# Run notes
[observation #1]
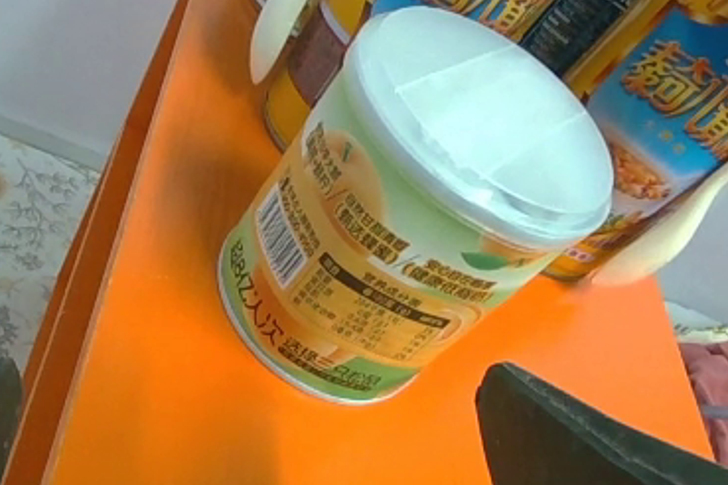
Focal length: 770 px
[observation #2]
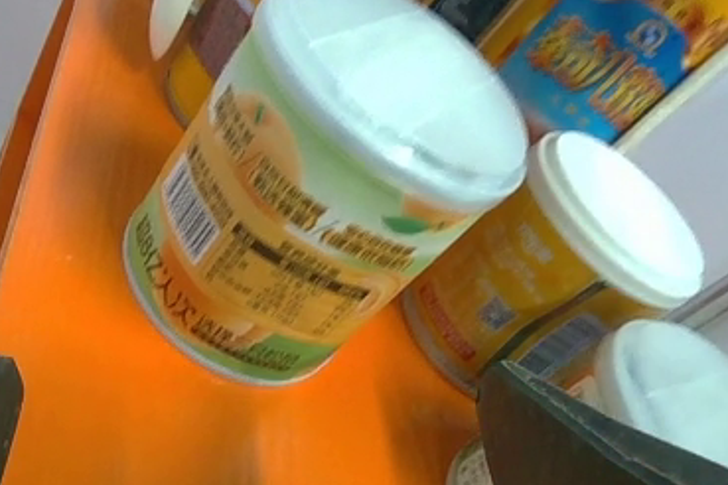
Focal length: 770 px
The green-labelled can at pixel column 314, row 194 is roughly 7 centimetres across.
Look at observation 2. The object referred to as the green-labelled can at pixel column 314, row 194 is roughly 11 centimetres long.
